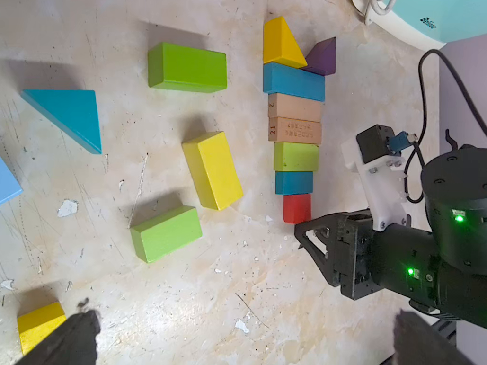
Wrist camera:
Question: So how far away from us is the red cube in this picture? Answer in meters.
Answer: 0.359 metres.

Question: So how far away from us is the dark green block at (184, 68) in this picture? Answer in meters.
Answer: 0.254 metres.

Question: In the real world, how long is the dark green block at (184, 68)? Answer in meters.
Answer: 0.066 metres.

